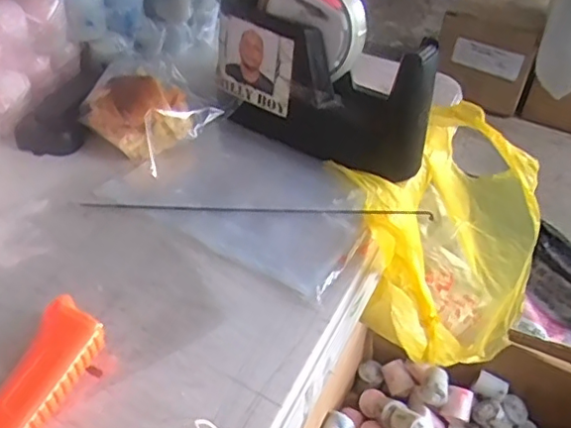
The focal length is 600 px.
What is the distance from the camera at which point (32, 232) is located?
40.4cm

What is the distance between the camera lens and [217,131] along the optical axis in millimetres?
510

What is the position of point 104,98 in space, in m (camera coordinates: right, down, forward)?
(-0.140, -0.089, 0.463)

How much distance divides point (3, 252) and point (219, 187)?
15.2 cm

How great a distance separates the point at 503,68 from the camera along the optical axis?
198.2 cm

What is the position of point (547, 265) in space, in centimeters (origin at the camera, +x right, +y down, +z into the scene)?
(53.6, 10.4, 122.1)

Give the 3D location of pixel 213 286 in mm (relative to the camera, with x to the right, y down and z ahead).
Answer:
(-45, 45, 371)

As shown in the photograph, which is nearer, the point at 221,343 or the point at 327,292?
the point at 221,343

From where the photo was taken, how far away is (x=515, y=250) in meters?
0.503

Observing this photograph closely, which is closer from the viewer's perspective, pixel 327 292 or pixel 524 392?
pixel 327 292

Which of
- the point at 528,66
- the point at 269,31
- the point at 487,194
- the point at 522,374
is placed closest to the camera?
the point at 269,31

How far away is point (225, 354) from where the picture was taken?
1.088ft

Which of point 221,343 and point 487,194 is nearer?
point 221,343

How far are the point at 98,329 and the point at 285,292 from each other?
113mm

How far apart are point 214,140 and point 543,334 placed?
91.5 centimetres

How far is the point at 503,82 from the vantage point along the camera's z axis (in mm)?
1975

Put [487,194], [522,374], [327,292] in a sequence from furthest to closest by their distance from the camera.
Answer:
1. [522,374]
2. [487,194]
3. [327,292]

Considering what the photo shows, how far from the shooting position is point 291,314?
0.358 meters

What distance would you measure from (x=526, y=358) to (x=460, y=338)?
0.308m

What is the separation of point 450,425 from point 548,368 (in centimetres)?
14.9

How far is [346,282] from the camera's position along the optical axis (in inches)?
15.09

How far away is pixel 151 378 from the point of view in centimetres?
31.7

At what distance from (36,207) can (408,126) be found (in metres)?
0.278
